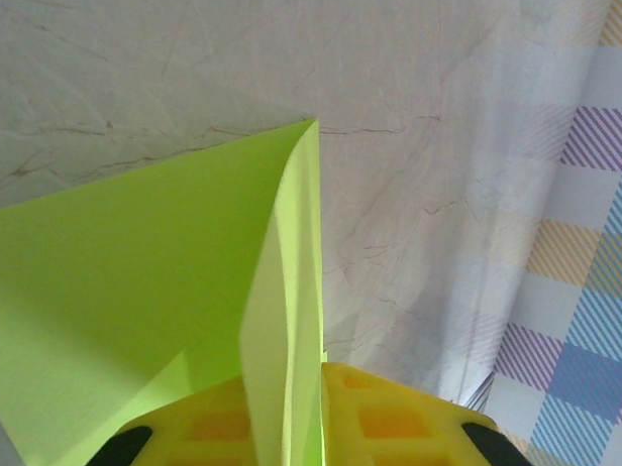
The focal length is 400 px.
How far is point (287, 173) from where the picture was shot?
11.1 cm

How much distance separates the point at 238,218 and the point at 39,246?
4.5 centimetres

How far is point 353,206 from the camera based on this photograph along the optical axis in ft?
0.492

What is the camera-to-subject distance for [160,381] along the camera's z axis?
9.7 cm

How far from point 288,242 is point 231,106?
42mm

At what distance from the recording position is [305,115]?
11.4cm

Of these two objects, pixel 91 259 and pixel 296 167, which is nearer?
pixel 91 259

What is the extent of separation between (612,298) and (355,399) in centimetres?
66.1

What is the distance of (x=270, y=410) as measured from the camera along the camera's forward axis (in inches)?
2.68

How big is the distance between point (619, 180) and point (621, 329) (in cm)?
21.3

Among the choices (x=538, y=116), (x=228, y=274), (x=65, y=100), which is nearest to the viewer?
(x=65, y=100)

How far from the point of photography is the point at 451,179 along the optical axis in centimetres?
22.8

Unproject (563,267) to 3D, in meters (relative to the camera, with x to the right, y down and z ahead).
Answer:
(0.383, 0.053, 0.605)

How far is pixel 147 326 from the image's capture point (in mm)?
89

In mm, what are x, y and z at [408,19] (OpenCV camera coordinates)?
(35, -78, 144)

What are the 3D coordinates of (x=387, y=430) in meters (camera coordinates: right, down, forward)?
(0.014, 0.036, 0.072)

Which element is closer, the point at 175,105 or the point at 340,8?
the point at 175,105

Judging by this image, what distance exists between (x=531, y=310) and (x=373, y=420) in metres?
0.659

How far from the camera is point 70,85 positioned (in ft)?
0.214

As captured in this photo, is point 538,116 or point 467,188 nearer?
point 467,188

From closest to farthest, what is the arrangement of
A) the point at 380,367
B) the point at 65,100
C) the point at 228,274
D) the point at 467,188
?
the point at 65,100 < the point at 228,274 < the point at 380,367 < the point at 467,188

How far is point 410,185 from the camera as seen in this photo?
0.609ft

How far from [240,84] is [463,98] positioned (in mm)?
155
